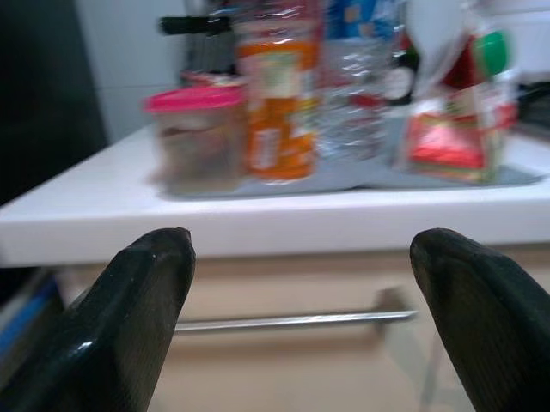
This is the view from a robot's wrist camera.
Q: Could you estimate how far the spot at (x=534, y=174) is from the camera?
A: 28.5 centimeters
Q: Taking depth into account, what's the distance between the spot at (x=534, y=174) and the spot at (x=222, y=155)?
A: 25.1 centimeters
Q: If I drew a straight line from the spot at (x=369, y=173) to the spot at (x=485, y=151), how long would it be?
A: 8.4 centimeters
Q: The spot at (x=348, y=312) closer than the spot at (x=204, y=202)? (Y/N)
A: N
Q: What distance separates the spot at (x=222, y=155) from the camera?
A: 25.4 centimeters
